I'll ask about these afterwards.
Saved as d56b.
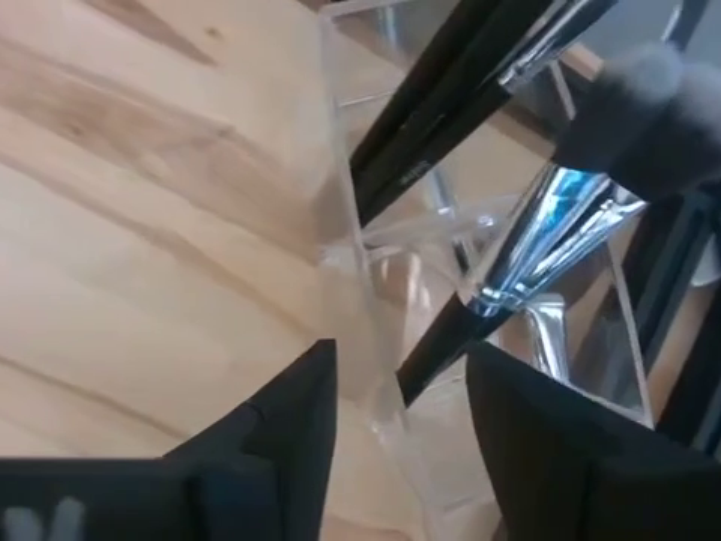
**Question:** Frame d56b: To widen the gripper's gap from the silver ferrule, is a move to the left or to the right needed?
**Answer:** left

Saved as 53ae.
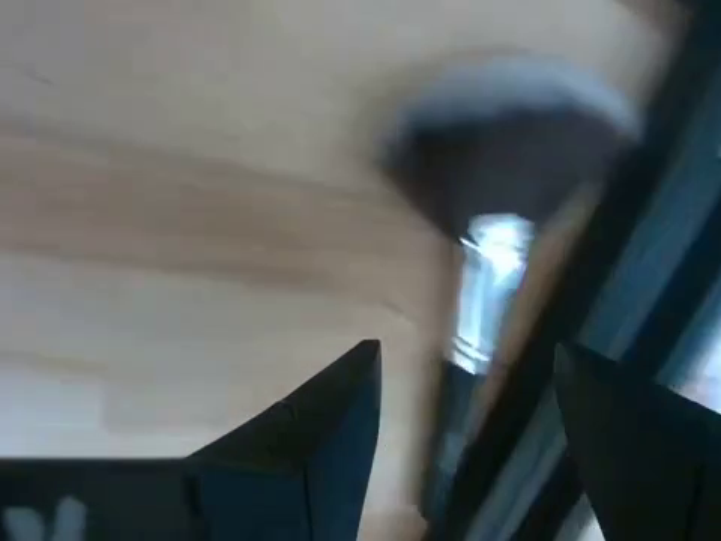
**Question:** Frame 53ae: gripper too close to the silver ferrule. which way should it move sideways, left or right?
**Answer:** left

